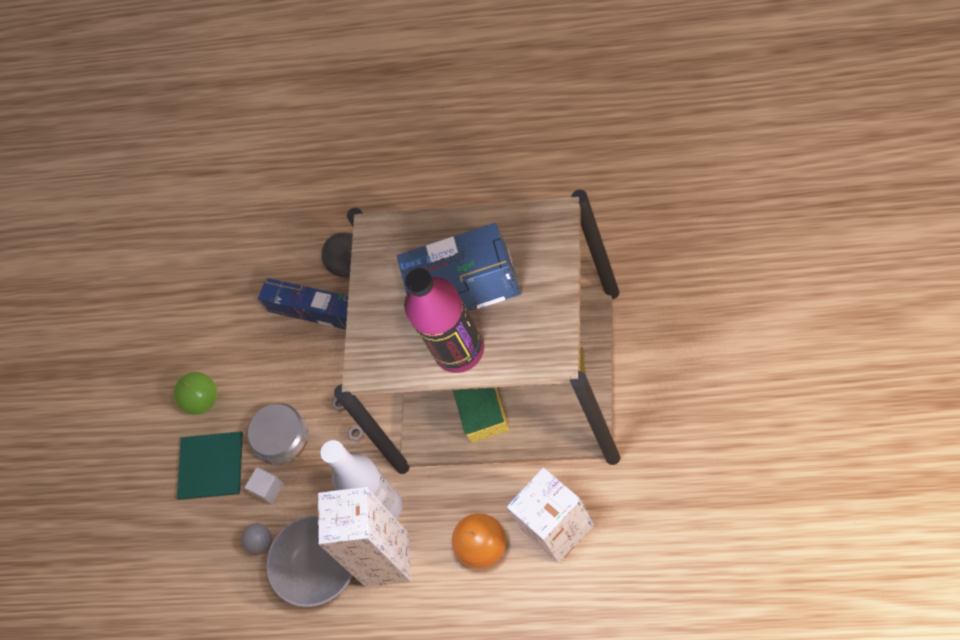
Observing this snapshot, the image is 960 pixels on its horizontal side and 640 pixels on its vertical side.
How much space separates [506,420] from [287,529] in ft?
1.113

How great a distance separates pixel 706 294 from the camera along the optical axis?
7.407ft

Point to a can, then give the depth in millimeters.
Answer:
[277, 433], 2278 millimeters

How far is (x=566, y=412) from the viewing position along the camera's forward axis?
7.276 feet

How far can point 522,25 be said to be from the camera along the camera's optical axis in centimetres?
251.5

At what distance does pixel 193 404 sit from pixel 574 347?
2.125ft

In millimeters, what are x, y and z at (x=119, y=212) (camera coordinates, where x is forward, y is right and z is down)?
(2538, -572, -170)

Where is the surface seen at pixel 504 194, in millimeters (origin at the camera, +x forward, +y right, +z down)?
(2397, 37, -188)

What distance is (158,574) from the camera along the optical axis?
226.8 cm

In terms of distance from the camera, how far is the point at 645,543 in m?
2.130

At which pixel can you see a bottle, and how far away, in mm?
[360, 475], 2082 mm

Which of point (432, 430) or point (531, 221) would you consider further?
point (432, 430)

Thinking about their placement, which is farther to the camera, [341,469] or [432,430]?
[432,430]

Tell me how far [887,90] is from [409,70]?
73.4cm

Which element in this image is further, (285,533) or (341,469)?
(285,533)

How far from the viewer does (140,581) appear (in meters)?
2.269

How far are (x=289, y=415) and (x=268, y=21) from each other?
71.9cm

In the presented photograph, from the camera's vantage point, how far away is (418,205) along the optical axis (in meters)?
2.422

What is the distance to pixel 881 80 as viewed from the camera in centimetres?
233.5
